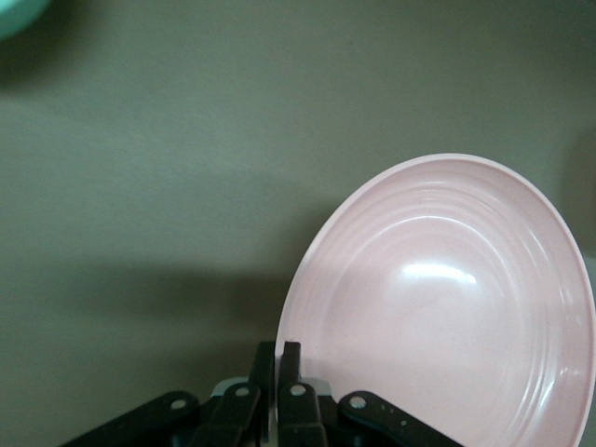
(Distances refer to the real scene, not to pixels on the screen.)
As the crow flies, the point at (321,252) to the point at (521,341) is 5.1 inches.
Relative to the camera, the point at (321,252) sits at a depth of 5.9 inches.
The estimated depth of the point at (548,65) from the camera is 12.9 inches.
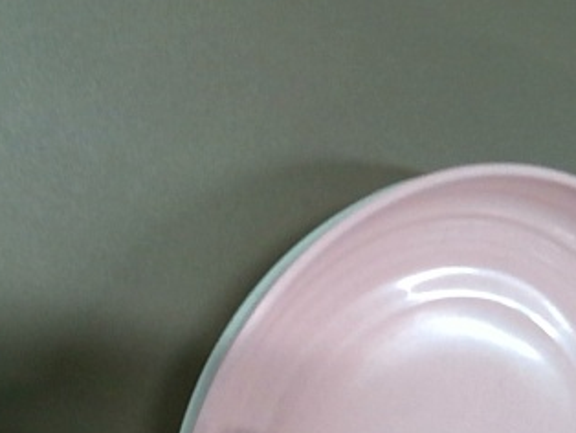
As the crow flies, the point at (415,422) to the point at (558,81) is 5.1 inches.
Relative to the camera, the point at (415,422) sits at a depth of 8.8 inches.
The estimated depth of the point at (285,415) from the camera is 8.0 inches.
